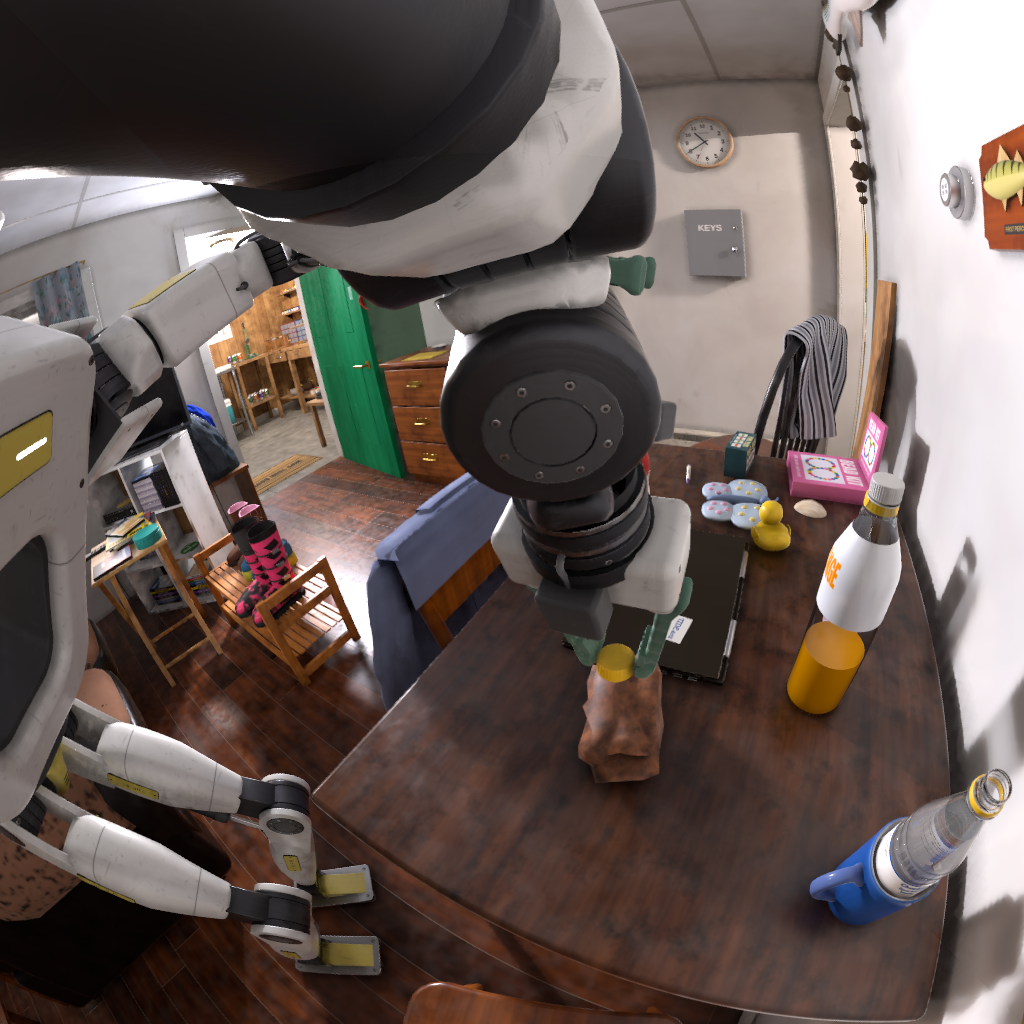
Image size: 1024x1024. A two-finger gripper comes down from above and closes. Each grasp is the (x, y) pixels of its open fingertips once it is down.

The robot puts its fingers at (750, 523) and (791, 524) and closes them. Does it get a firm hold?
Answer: Yes

